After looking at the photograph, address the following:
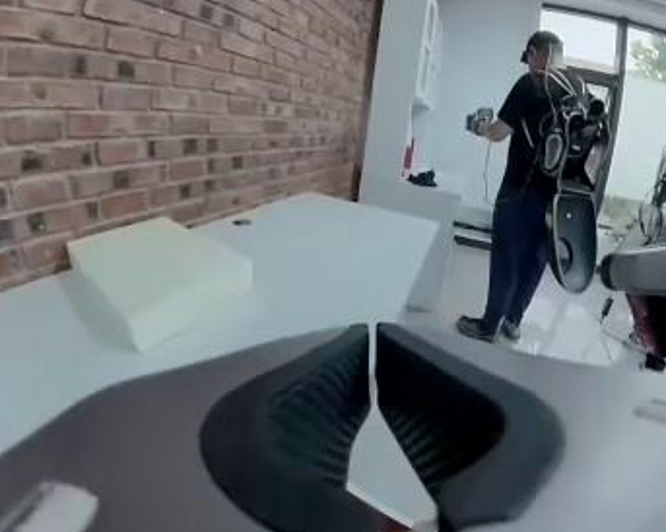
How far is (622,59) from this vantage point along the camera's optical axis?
62.12 inches

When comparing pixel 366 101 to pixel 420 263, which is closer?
pixel 420 263

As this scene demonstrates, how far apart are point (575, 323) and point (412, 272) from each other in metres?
1.80

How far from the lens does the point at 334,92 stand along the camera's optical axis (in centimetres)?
121.4

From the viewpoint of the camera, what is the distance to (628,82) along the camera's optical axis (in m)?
1.66

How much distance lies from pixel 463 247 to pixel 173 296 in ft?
9.29

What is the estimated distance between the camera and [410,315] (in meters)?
1.79

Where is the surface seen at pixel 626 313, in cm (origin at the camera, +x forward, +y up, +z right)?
(171.6, -53.9, 225.2)

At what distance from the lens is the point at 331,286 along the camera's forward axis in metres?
0.64

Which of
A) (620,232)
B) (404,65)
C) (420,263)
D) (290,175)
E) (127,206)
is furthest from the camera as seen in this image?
(620,232)

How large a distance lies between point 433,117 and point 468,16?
3.637ft

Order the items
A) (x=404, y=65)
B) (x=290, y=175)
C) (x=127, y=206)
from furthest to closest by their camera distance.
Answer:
(x=404, y=65)
(x=290, y=175)
(x=127, y=206)

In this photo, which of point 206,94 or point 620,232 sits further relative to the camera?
point 620,232

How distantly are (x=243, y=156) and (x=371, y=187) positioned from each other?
93.1 centimetres

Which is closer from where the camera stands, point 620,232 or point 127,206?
point 127,206

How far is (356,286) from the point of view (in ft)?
2.11

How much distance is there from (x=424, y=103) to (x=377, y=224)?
1200 mm

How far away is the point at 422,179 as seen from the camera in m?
1.63

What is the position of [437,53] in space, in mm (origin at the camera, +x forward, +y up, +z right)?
(1647, 1517, 744)

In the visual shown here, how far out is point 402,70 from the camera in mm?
1308

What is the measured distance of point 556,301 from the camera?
1.92 metres

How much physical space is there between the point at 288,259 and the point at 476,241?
2597mm

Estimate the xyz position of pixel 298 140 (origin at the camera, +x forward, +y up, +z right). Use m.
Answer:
(1.106, 0.497, -0.151)
